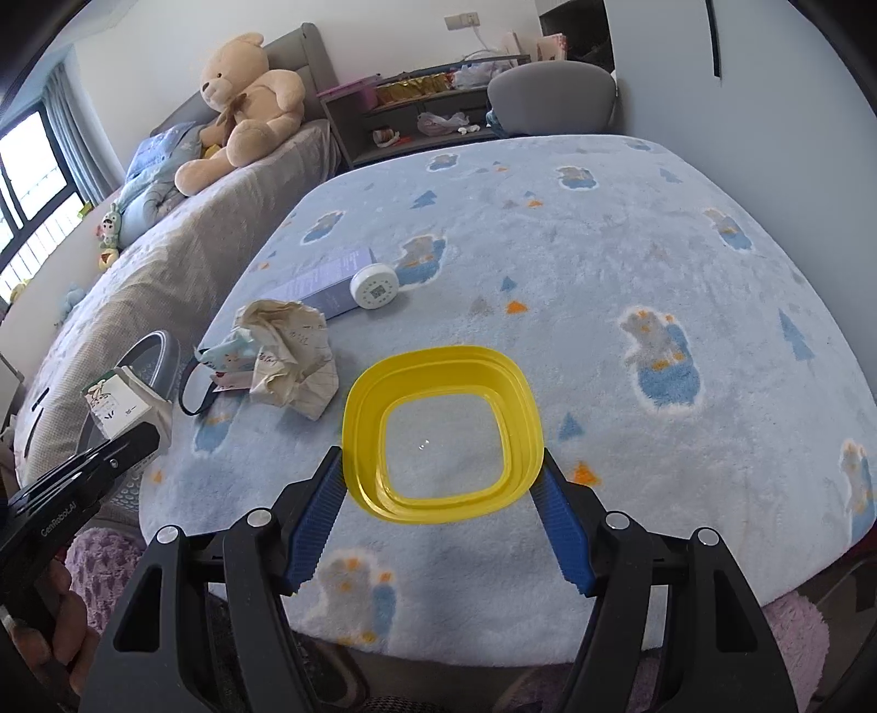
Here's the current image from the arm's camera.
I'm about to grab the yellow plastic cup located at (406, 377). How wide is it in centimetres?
7.3

